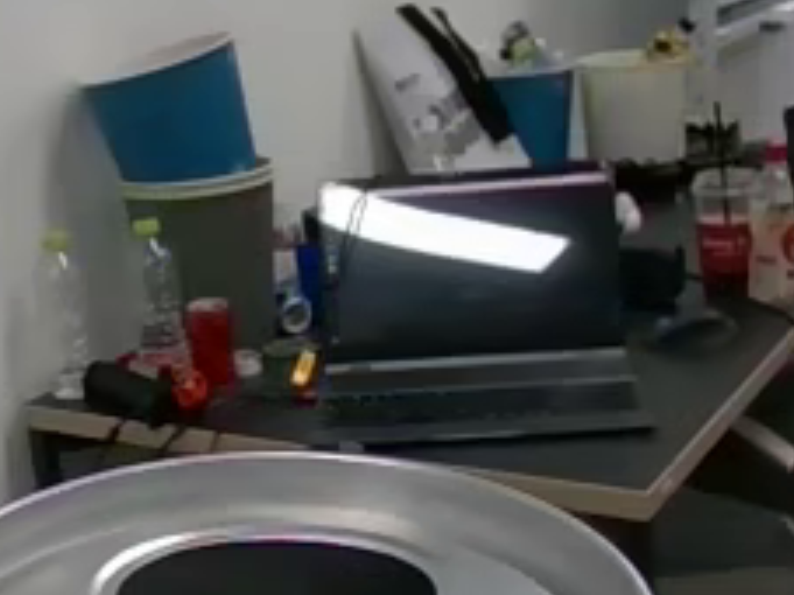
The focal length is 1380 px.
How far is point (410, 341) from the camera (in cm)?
165.9
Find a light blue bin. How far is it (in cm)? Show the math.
Location: (180, 110)
Edges: (104, 128), (241, 101)
Size in pixels = sqrt((241 - 104)**2 + (128 - 101)**2) = 140 px
Actual size ~ 17.7 cm
Depth = focal length * actual size / size in pixels = 1380 * 17.7 / 140 = 174.5 cm
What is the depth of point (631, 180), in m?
2.42
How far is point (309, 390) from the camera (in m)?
1.64
